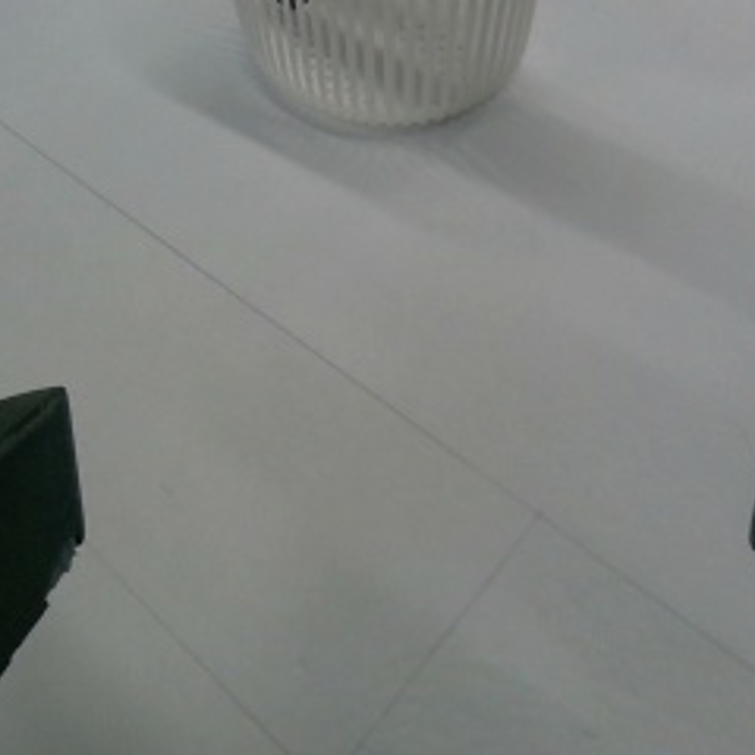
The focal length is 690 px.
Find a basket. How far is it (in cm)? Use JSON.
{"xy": [388, 58], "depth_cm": 24.6}
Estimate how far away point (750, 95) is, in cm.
27.6
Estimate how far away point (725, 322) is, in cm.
22.5
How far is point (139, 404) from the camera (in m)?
0.226
